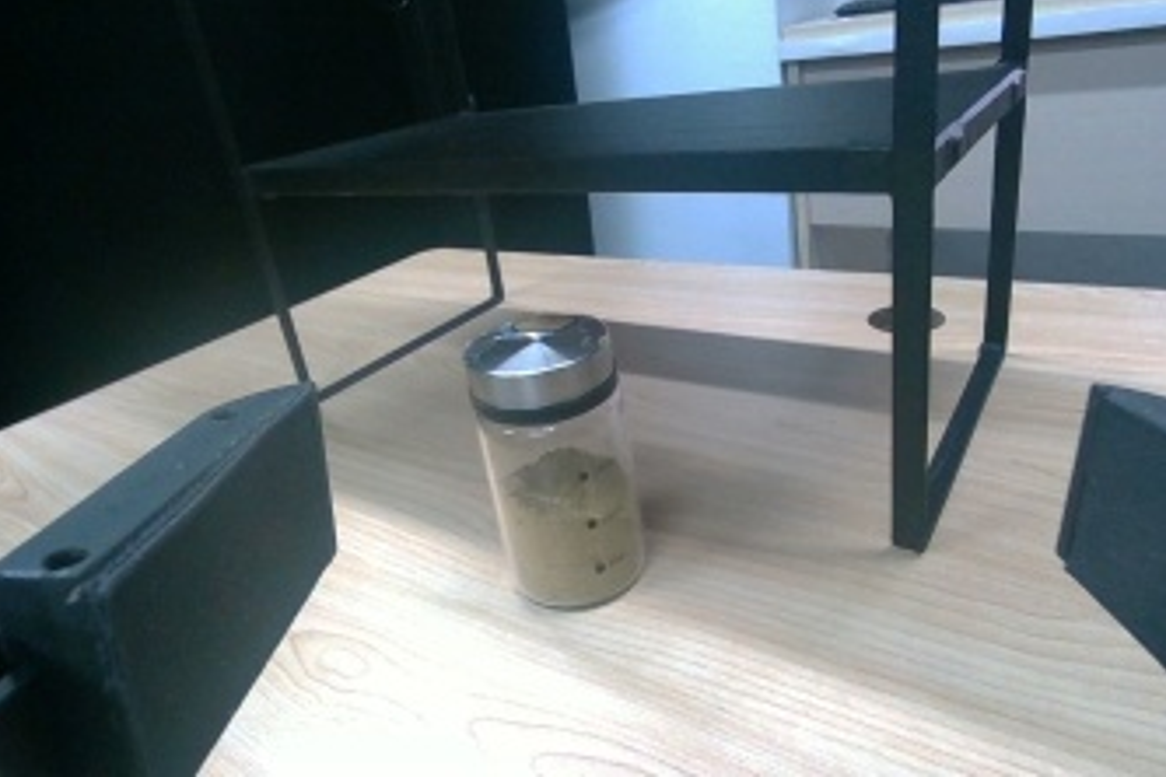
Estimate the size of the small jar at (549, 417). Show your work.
Physical span ~ 15.2 cm
Opposite edges: (531, 311), (582, 608)
Apparent span = sqrt((582 - 531)**2 + (608 - 311)**2) = 301 px
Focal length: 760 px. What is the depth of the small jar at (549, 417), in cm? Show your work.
Depth = focal length * physical span / apparent span = 760 * 15.2 / 301 = 38.4 cm
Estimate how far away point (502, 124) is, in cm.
62.6
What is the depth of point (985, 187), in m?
1.568
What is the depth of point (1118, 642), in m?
0.321
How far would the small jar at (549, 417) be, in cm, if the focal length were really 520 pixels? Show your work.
Depth = focal length * physical span / apparent span = 520 * 15.2 / 301 = 26.3 cm
